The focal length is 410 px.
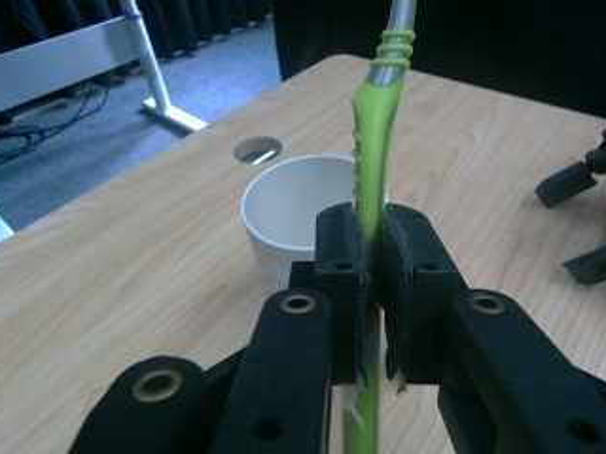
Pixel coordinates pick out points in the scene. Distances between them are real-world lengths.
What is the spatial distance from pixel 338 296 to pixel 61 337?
10.49 inches

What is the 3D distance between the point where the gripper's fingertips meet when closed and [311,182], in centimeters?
13.8

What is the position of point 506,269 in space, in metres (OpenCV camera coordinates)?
(0.146, 0.030, 0.284)

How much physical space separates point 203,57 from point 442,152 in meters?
1.936

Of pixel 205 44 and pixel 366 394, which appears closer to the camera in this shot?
pixel 366 394

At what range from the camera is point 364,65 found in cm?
54.9

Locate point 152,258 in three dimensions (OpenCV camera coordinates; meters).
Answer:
(-0.115, 0.024, 0.325)

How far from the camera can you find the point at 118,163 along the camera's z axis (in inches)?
58.04

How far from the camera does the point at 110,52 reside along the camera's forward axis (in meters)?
1.489

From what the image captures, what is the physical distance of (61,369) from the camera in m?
0.263

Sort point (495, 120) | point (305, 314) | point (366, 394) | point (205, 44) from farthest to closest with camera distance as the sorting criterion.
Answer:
point (205, 44), point (495, 120), point (366, 394), point (305, 314)

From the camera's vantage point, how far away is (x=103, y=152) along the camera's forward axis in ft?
5.039

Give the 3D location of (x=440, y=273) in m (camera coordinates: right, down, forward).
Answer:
(0.026, 0.009, 0.076)

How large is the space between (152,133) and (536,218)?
5.023ft

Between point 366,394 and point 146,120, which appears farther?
point 146,120

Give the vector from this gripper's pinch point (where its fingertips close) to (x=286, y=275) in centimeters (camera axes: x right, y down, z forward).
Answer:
(-1.9, 2.8, 9.4)

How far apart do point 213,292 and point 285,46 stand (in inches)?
47.51

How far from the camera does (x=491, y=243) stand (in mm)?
304

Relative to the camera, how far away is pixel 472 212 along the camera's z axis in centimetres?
32.9

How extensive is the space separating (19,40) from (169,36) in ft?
2.093

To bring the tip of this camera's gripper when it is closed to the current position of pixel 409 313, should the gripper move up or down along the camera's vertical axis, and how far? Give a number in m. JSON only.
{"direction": "down", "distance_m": 0.021}

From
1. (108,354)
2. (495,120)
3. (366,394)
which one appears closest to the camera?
(366,394)

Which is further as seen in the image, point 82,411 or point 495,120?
point 495,120

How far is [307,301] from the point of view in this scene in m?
0.075

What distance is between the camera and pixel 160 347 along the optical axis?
0.267 metres

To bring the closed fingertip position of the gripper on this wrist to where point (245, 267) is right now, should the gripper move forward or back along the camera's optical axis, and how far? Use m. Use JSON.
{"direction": "forward", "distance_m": 0.202}

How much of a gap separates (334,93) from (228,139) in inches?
5.82
